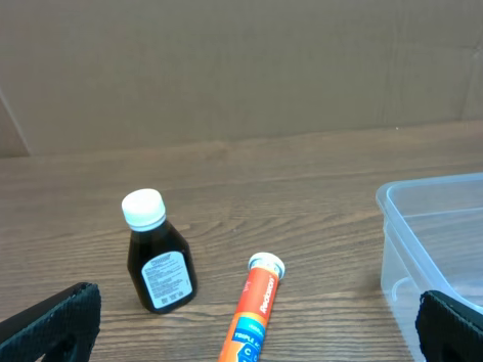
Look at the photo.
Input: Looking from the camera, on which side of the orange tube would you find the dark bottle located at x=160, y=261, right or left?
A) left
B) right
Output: A)
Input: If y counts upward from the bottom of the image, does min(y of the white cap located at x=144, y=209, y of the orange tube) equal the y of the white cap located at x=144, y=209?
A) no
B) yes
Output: A)
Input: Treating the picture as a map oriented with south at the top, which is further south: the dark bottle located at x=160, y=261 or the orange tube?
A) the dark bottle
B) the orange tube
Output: A)
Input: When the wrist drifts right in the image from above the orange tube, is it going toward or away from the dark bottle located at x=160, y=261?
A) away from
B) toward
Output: A)
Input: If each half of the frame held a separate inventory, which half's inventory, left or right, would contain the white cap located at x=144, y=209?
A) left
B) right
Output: A)
